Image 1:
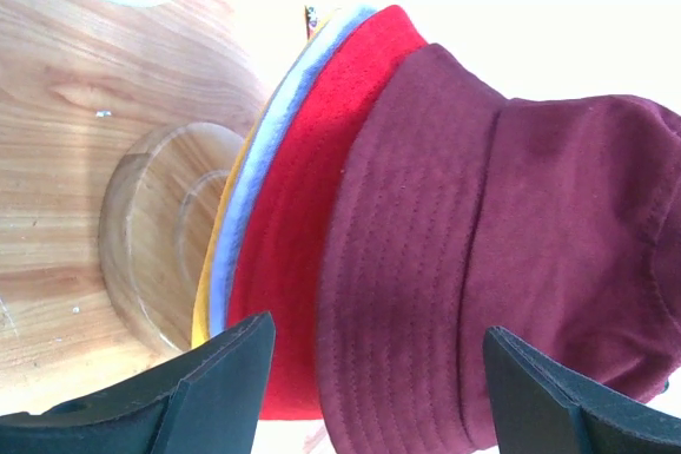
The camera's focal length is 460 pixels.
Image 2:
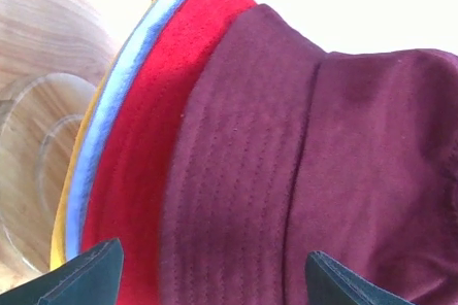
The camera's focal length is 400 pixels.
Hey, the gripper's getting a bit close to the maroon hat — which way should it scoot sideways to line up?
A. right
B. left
A
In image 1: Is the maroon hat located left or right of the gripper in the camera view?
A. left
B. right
B
